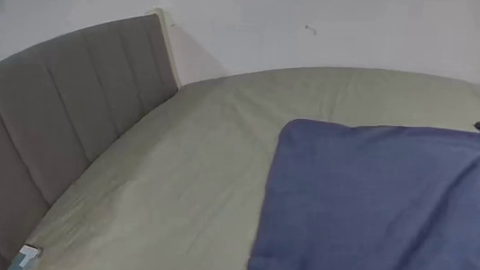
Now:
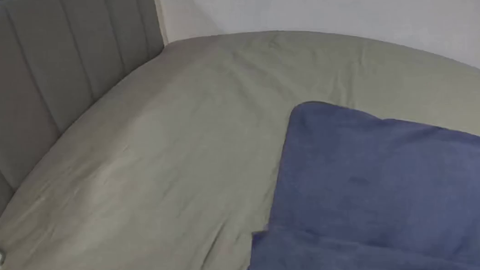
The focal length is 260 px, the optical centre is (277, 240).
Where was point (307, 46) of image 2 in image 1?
[300, 80]
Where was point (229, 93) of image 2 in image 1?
[231, 124]
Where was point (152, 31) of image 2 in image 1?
[166, 75]
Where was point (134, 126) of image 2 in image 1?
[153, 154]
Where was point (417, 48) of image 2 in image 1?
[405, 70]
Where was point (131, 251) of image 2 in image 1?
[148, 239]
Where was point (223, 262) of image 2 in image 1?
[217, 241]
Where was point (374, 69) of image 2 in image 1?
[358, 93]
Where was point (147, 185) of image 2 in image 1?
[163, 195]
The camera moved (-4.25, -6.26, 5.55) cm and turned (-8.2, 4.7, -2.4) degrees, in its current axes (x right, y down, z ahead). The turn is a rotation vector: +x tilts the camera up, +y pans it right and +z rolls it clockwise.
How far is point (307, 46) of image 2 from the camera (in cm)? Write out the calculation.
Match in image 1: (300, 80)
Lens distortion: too large to triangulate
Depth ≈ 60.1 cm
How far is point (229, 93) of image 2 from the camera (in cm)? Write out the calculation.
Match in image 1: (231, 124)
Lens distortion: too large to triangulate
Depth ≈ 41.3 cm
